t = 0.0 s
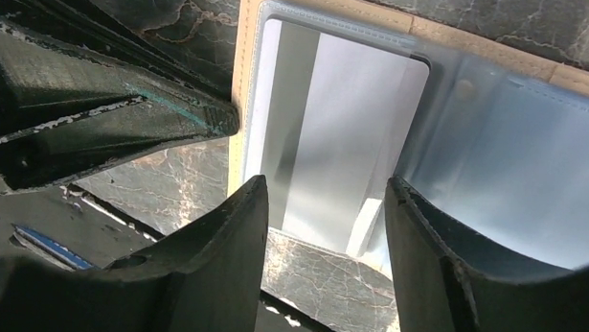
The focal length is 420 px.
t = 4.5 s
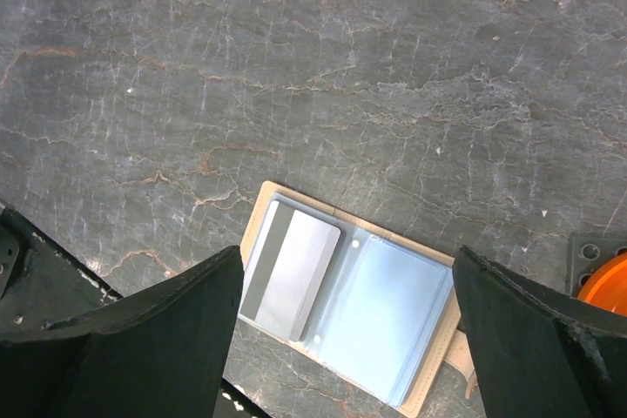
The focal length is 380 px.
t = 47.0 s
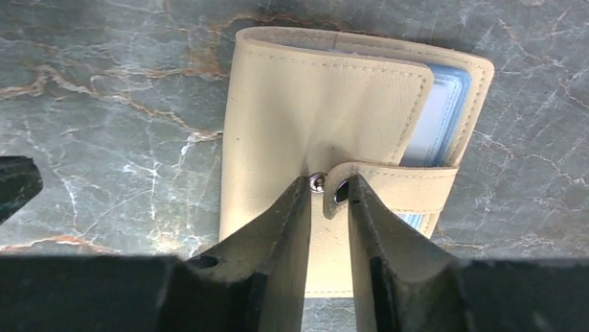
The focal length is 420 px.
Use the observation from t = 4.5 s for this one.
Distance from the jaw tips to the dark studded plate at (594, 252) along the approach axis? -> 0.027 m
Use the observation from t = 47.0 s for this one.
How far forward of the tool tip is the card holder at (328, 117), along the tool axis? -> 0.011 m
